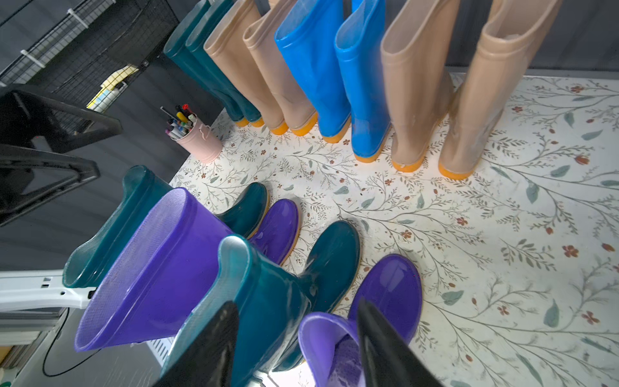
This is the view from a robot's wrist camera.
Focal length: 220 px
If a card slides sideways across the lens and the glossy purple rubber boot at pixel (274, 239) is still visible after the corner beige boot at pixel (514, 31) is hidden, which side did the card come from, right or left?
right

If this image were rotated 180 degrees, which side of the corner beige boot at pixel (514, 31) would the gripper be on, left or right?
right

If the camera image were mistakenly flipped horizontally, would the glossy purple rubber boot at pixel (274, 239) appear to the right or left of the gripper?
right

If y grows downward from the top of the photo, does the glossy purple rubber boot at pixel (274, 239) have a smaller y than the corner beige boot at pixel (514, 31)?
no

